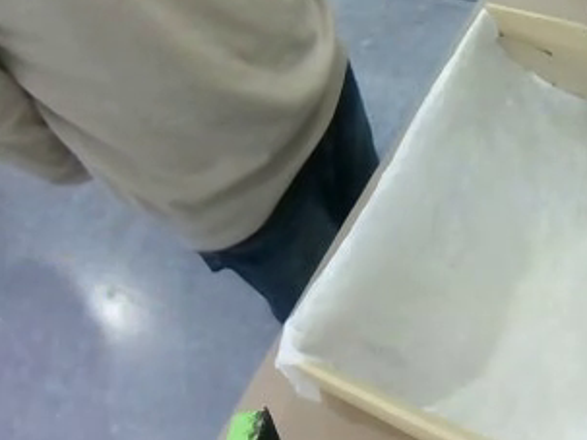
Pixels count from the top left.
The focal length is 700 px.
Which object, point (287, 439) or the box at (432, 429), has more distance to the camera?
Answer: Point (287, 439).
Which is nearer in depth, point (245, 303) or point (18, 285)?
Answer: Point (245, 303).
What's the camera depth reading for point (88, 359)? Don't use digits.
Answer: One hundred ninety centimetres.
I'd like the distance from the camera to point (316, 37). Don't use digits.
Answer: Seventy-six centimetres.
